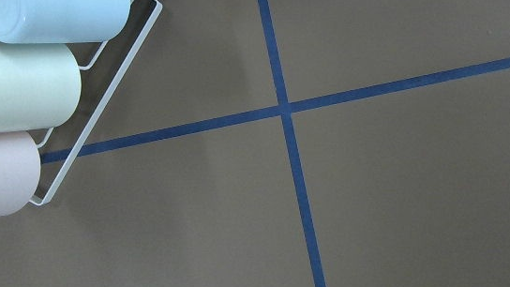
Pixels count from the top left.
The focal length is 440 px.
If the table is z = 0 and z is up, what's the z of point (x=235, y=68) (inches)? About 0.0 inches
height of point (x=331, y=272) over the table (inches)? About 0.0 inches
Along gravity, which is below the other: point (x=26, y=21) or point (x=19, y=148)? Point (x=19, y=148)
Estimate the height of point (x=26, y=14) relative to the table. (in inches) About 5.6 inches
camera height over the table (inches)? About 16.7 inches
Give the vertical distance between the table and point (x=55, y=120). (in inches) About 3.5 inches
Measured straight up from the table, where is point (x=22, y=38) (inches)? About 5.3 inches
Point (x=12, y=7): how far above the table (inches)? About 5.7 inches
